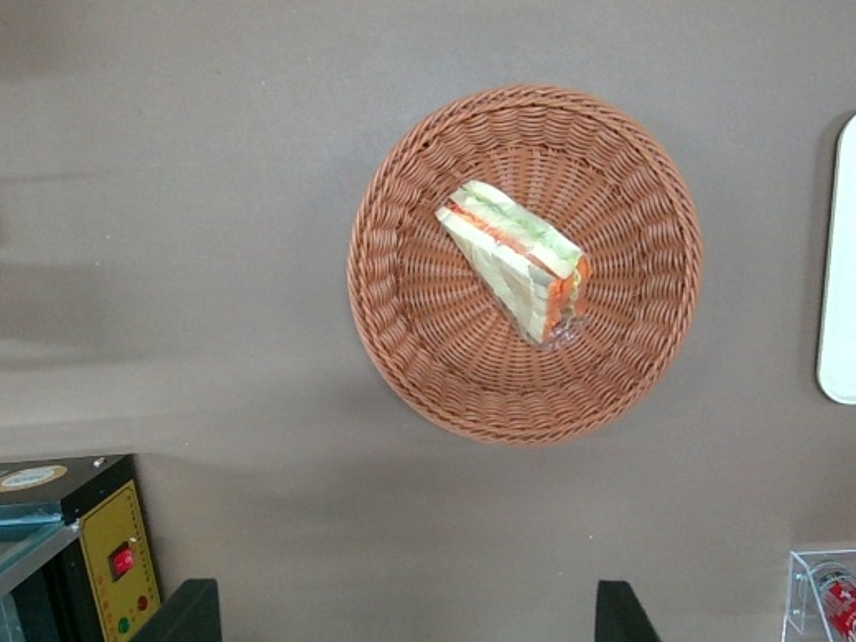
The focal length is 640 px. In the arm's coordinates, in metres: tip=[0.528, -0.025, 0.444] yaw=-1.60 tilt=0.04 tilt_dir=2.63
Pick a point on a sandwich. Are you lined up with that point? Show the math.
Sandwich: at (512, 257)
Going straight down, the gripper lands at: (452, 349)
Gap right in the image ~ 0.048 m
Gap up in the image ~ 0.081 m
Image right, in the arm's axes = (cos(yaw), sin(yaw)) = (cos(-1.60), sin(-1.60)) = (-0.029, -1.000)
Image up, in the arm's axes = (-sin(yaw), cos(yaw)) = (1.000, -0.029)
Move = gap right * image right + gap up * image up = 0.048 * (-0.029, -1.000) + 0.081 * (1.000, -0.029) = (0.080, -0.050) m
Target = tip + move = (0.528, -0.025) + (0.080, -0.050) = (0.608, -0.075) m
Distance to move = sqrt(0.080**2 + (-0.050)**2) = 0.094 m
Lined up (within 0.02 m)? 0.094 >= 0.02, so no
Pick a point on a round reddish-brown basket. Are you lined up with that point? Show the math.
Round reddish-brown basket: at (425, 359)
Going straight down, the gripper lands at: (452, 349)
Gap right in the image ~ -0.024 m
Gap up in the image ~ -0.009 m
Image right, in the arm's axes = (cos(yaw), sin(yaw)) = (cos(-1.60), sin(-1.60)) = (-0.029, -1.000)
Image up, in the arm's axes = (-sin(yaw), cos(yaw)) = (1.000, -0.029)
Move = gap right * image right + gap up * image up = -0.024 * (-0.029, -1.000) + (-0.009) * (1.000, -0.029) = (-0.008, 0.024) m
Target = tip + move = (0.528, -0.025) + (-0.008, 0.024) = (0.520, -0.001) m
Distance to move = sqrt((-0.008)**2 + 0.024**2) = 0.025 m
Lined up (within 0.02 m)? 0.025 >= 0.02, so no
